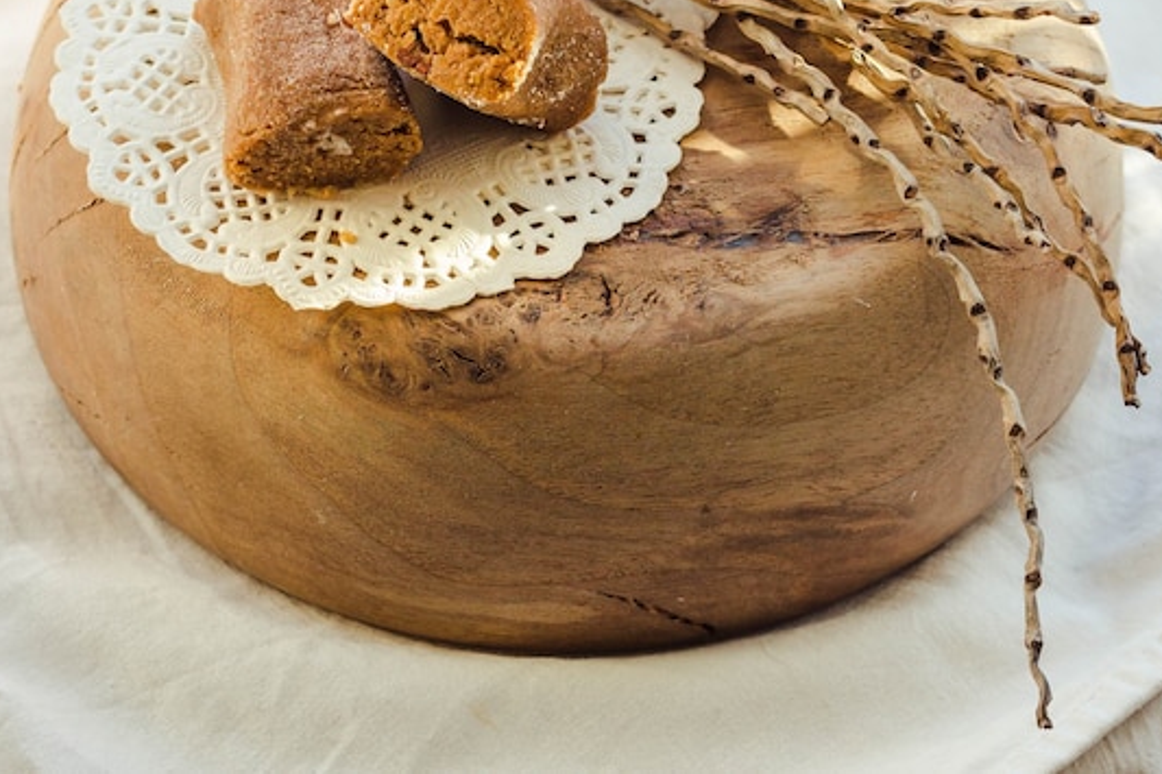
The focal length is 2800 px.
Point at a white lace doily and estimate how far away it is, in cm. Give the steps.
Pixel: (378, 227)
Opposite edges: (64, 18), (639, 214)
Apparent span = sqrt((639 - 64)^2 + (214 - 18)^2) = 607 px
True span ≈ 11.0 cm
Distance = focal length * true span / apparent span = 2800 * 11.0 / 607 = 50.7 cm
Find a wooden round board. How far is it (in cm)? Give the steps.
Pixel: (613, 369)
Opposite edges: (99, 448), (1110, 247)
Apparent span = sqrt((1110 - 99)^2 + (448 - 247)^2) = 1031 px
True span ≈ 18.2 cm
Distance = focal length * true span / apparent span = 2800 * 18.2 / 1031 = 49.4 cm
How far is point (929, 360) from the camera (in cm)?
49.6
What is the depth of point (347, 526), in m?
0.494
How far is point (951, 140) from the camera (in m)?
0.511
